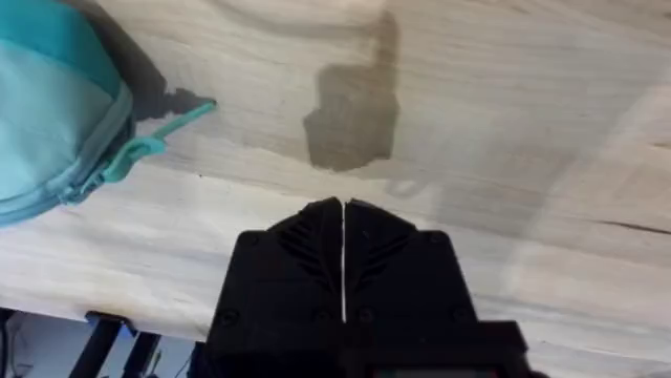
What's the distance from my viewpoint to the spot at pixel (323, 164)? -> 22.2 centimeters
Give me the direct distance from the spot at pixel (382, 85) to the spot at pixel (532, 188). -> 10.9 centimeters
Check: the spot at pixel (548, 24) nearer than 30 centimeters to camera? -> Yep
